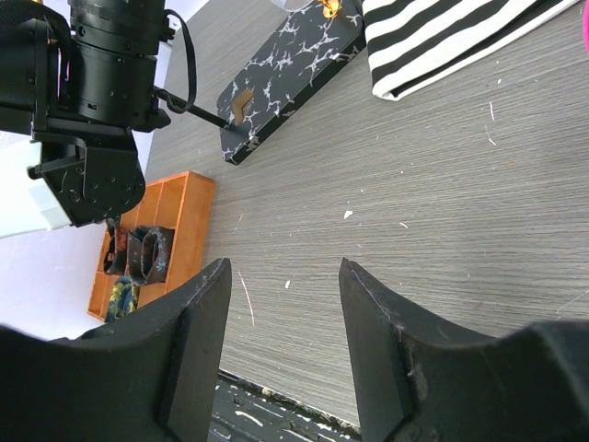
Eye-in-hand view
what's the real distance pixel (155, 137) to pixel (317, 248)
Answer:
Roughly 23.3 inches.
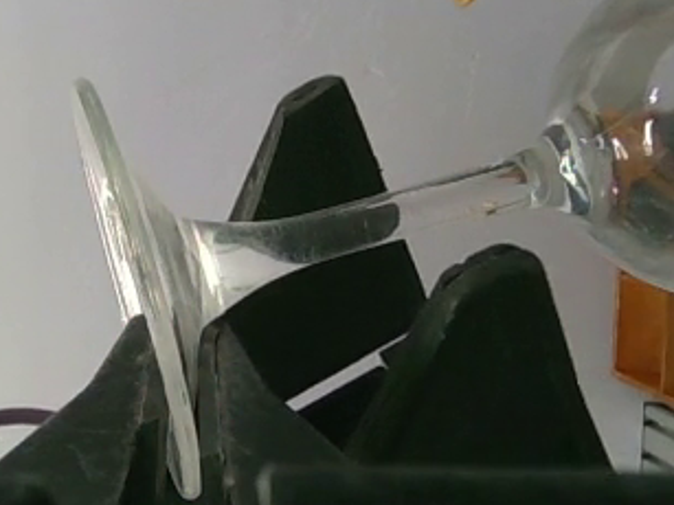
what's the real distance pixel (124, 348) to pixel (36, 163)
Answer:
Roughly 26.0 inches.
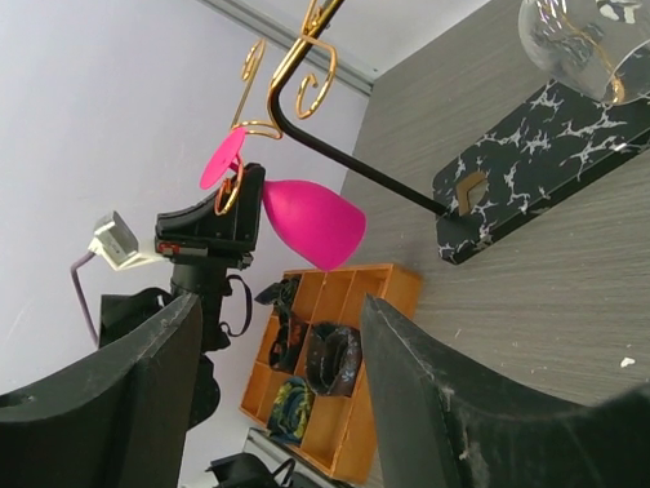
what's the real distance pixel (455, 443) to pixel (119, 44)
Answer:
Roughly 37.3 inches.
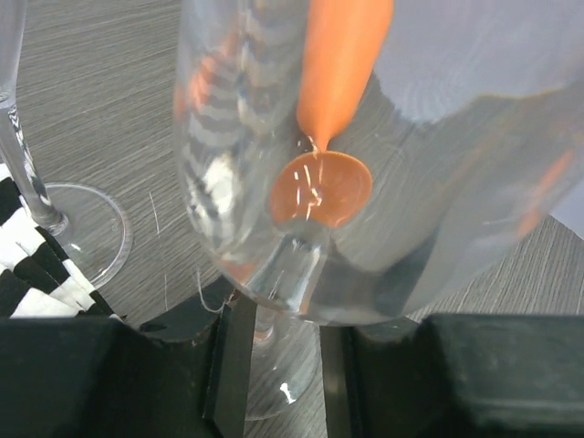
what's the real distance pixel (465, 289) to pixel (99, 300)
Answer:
Roughly 8.1 inches.
